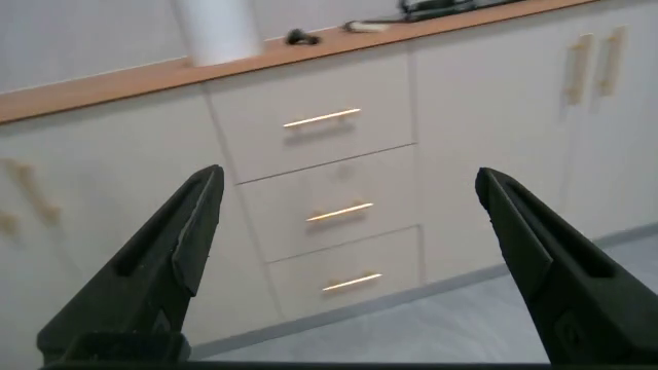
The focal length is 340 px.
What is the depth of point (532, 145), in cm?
81.0
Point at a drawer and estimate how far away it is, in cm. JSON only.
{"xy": [270, 98], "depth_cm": 63.3}
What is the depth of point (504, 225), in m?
0.105
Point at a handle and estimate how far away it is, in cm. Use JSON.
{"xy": [348, 112], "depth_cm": 67.4}
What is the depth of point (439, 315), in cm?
91.2
